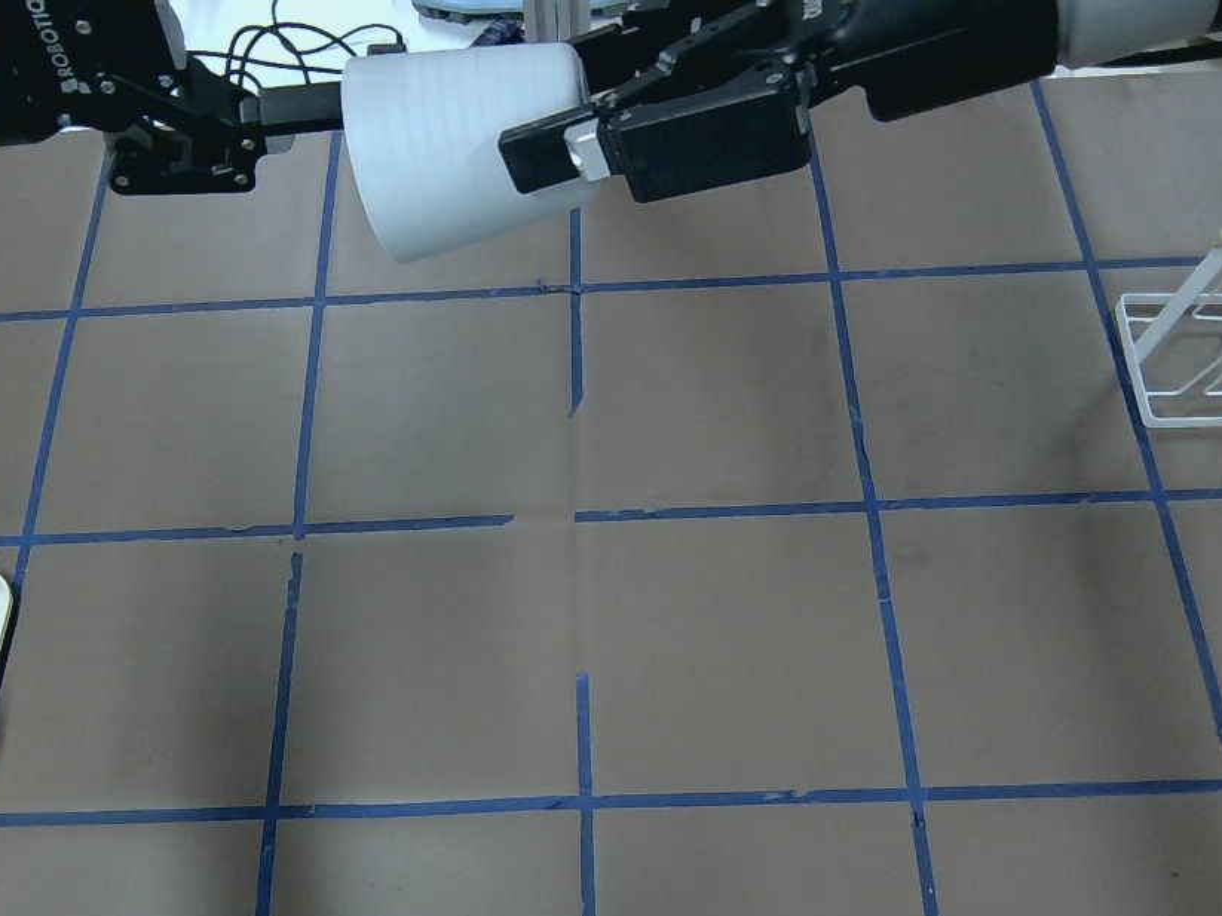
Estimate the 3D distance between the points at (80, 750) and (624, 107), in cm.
70.3
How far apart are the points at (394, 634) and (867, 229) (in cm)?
58.7
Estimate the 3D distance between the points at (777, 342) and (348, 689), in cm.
48.7
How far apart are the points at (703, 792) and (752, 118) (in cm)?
57.0
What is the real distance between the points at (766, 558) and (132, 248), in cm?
69.4
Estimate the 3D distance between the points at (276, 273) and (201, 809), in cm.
50.8
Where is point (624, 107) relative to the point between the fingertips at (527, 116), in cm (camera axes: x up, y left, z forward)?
-1.9, -3.3, -5.3
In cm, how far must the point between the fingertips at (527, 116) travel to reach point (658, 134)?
9.0
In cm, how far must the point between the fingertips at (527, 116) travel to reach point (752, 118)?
11.2
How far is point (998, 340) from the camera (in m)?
0.94
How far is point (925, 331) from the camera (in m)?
0.94
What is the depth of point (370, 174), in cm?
37.1
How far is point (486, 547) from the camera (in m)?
0.87
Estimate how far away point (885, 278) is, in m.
0.97
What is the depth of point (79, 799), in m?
0.80
